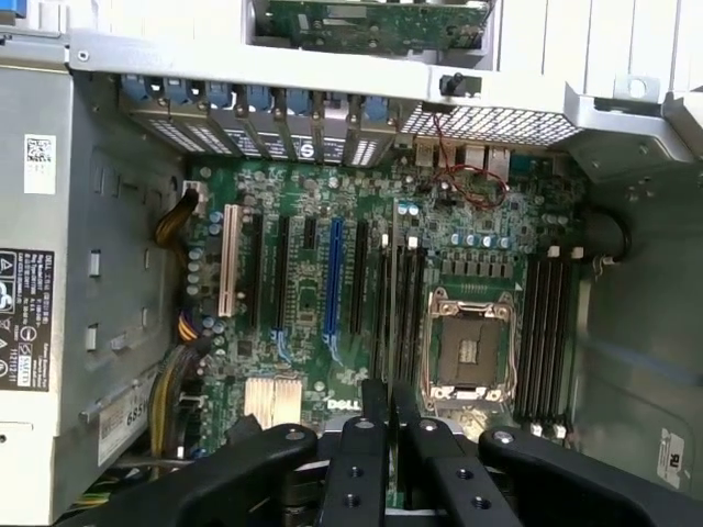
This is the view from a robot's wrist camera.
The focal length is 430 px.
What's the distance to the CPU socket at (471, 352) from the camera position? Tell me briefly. The camera sees the CPU socket at (471, 352) at a depth of 0.361 m.
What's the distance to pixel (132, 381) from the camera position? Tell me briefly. The camera sees pixel (132, 381) at a depth of 0.276 m.
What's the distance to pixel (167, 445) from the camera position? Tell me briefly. The camera sees pixel (167, 445) at a depth of 0.274 m.
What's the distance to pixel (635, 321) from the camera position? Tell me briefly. The camera sees pixel (635, 321) at a depth of 0.304 m.
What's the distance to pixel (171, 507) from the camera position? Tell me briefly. The camera sees pixel (171, 507) at a depth of 0.074 m.
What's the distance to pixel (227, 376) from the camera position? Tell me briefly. The camera sees pixel (227, 376) at a depth of 0.348 m.
